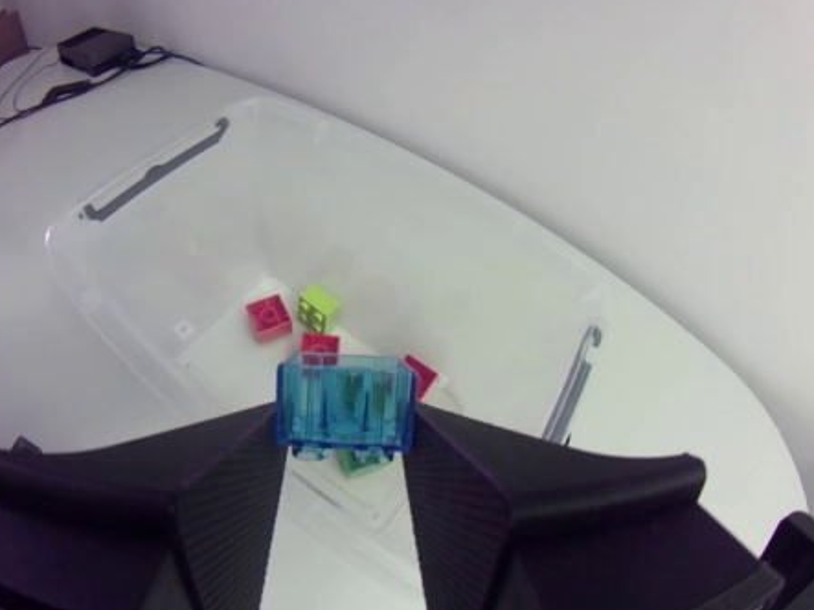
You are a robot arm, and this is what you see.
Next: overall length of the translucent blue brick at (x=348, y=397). Around 1.2 inches
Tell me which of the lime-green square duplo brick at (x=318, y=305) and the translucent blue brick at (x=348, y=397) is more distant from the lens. The lime-green square duplo brick
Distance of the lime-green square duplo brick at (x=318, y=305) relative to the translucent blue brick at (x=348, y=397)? Around 10.2 inches
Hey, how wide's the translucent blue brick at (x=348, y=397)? Around 0.8 inches
